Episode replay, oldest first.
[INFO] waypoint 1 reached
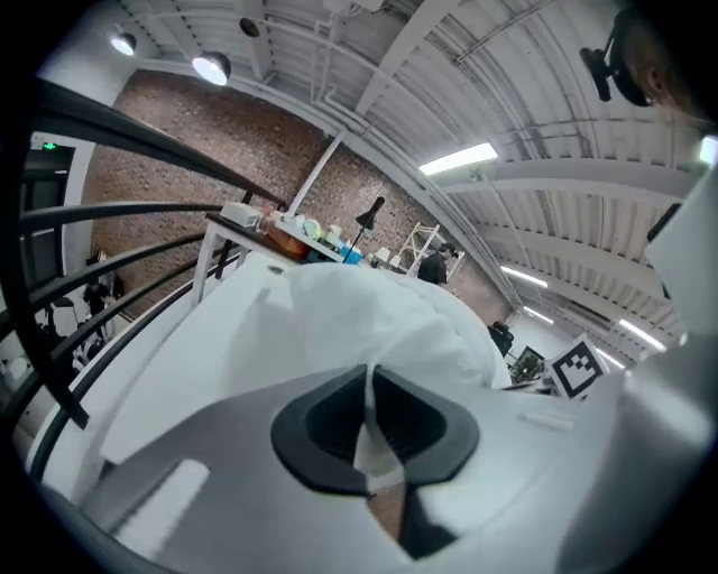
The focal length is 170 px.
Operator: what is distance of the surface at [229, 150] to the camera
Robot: It's roughly 6 feet from the lens.
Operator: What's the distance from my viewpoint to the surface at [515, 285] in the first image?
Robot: Looks like 15 feet.
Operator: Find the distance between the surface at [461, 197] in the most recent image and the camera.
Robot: Roughly 10 feet from the viewpoint.
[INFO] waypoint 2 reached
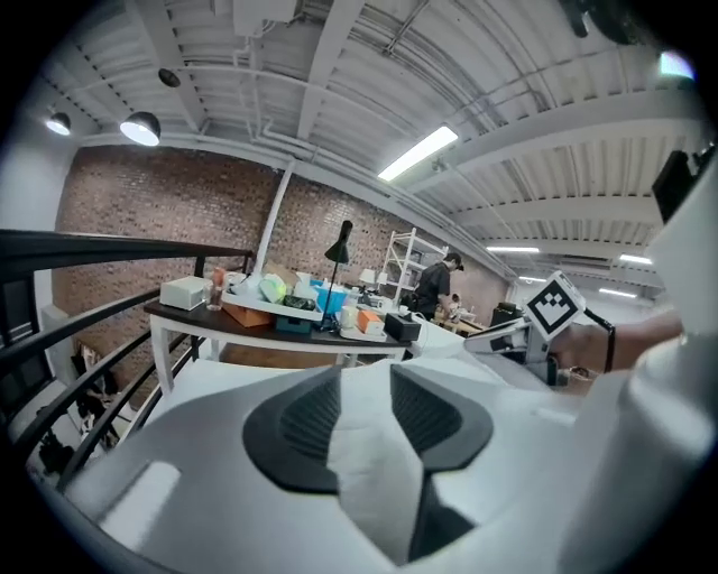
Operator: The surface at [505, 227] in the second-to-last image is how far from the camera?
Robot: Its depth is about 9 feet.
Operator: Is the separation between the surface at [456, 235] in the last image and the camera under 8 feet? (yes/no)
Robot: No
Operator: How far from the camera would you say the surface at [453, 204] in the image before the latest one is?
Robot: That's 9 feet.
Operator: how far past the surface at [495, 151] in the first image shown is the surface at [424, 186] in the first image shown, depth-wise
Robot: 6 feet behind.
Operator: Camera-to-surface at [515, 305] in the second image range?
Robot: It's roughly 8 feet from the lens.
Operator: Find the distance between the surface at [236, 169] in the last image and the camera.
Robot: The depth is 7 feet.
